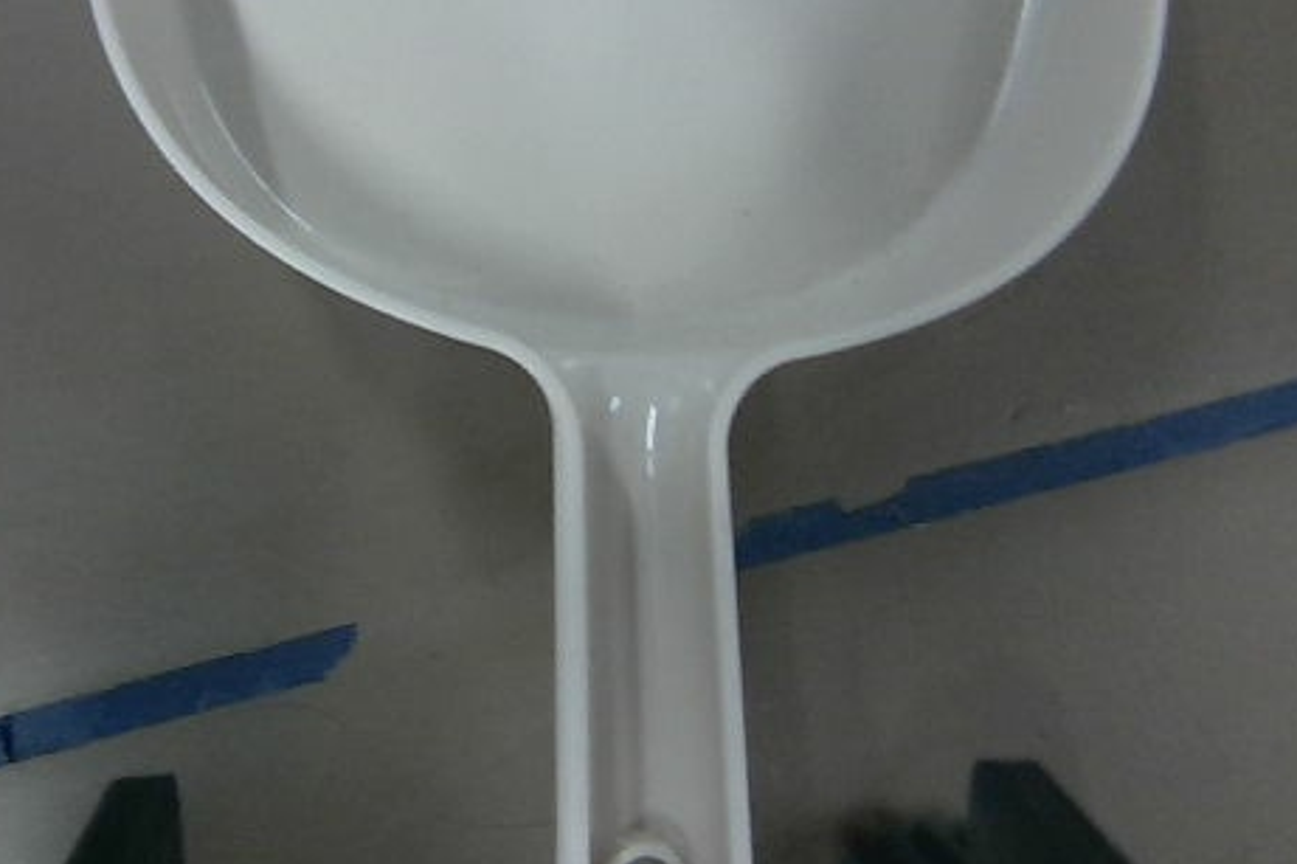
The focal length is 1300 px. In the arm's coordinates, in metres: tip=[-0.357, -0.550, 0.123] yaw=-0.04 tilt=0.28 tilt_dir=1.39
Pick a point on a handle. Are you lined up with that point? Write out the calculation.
Handle: pixel (656, 823)
Spot straight below the gripper: (507, 690)
Gap right in the image ≈ 0.019 m
Gap up in the image ≈ -0.012 m
Image right, in the arm's axes = (cos(yaw), sin(yaw)) = (cos(-0.04), sin(-0.04)) = (0.999, -0.040)
Image up, in the arm's axes = (-sin(yaw), cos(yaw)) = (0.040, 0.999)
Move = gap right * image right + gap up * image up = 0.019 * (0.999, -0.040) + (-0.012) * (0.040, 0.999) = (0.019, -0.013) m
New position = tip + move = (-0.357, -0.550) + (0.019, -0.013) = (-0.338, -0.563) m
Distance to move = sqrt(0.019^2 + (-0.013)^2) = 0.023 m
Lined up (within 0.02 m)? 0.023 >= 0.02, so no
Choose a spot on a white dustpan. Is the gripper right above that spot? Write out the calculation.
White dustpan: pixel (662, 46)
Spot straight below the gripper: (507, 690)
Gap right in the image ≈ 0.039 m
Gap up in the image ≈ 0.145 m
Image right, in the arm's axes = (cos(yaw), sin(yaw)) = (cos(-0.04), sin(-0.04)) = (0.999, -0.040)
Image up, in the arm's axes = (-sin(yaw), cos(yaw)) = (0.040, 0.999)
Move = gap right * image right + gap up * image up = 0.039 * (0.999, -0.040) + 0.145 * (0.040, 0.999) = (0.045, 0.143) m
New position = tip + move = (-0.357, -0.550) + (0.045, 0.143) = (-0.312, -0.407) m
Distance to move = sqrt(0.045^2 + 0.143^2) = 0.150 m
Lined up (within 0.02 m)? 0.150 >= 0.02, so no
